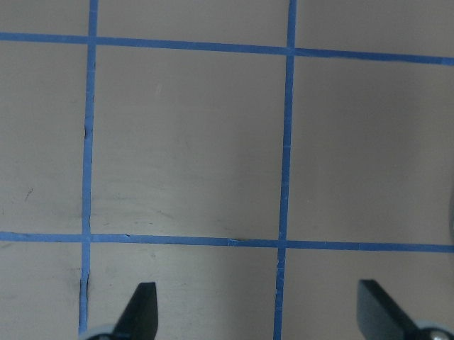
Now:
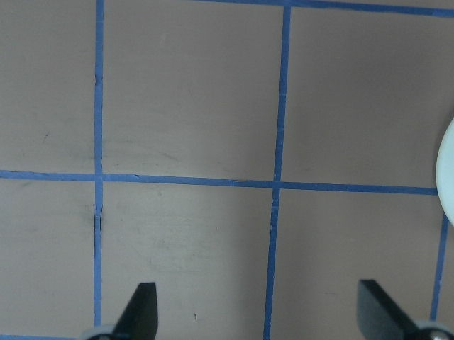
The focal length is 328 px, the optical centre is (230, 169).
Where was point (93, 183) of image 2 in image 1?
[79, 244]
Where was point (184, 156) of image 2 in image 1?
[180, 213]
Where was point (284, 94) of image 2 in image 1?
[288, 146]
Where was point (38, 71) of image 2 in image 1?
[23, 124]
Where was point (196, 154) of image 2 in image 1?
[193, 212]
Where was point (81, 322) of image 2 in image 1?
out of view
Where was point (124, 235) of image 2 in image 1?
[113, 302]
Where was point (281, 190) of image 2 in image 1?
[286, 249]
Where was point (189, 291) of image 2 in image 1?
out of view
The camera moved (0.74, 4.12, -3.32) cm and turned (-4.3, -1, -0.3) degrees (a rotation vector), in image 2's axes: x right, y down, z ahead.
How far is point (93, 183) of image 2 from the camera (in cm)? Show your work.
In image 1: (79, 244)
Lens distortion: small
With the camera's turn undone = (79, 244) rotated by (4.3, 1, 0.3) degrees = (88, 217)
Shift in y = 217 - 183 = 34 px
Pixels from centre = 217 - 169 = 48 px
Depth = (focal length * move down - pixels from centre * move ahead) / shift = (328 * 4.12 - 48 * (-3.32)) / 34 = (1351.36 - (-159.36)) / 34 = 1510.72 / 34 = 44.4 cm
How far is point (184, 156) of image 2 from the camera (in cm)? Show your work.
In image 1: (180, 213)
Lens distortion: small
With the camera's turn undone = (180, 213) rotated by (4.3, 1, 0.3) degrees = (186, 188)
Shift in y = 188 - 156 = 32 px
Pixels from centre = 188 - 169 = 19 px
Depth = (focal length * move down - pixels from centre * move ahead) / shift = (328 * 4.12 - 19 * (-3.32)) / 32 = (1351.36 - (-63.08)) / 32 = 1414.44 / 32 = 44.2 cm
